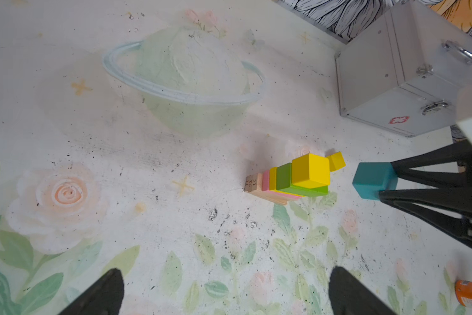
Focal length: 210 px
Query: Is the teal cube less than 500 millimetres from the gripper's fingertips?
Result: Yes.
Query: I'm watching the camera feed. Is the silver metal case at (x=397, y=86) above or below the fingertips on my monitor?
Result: Above.
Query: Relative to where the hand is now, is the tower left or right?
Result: Right.
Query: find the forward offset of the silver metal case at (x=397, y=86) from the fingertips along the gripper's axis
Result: 324 millimetres.
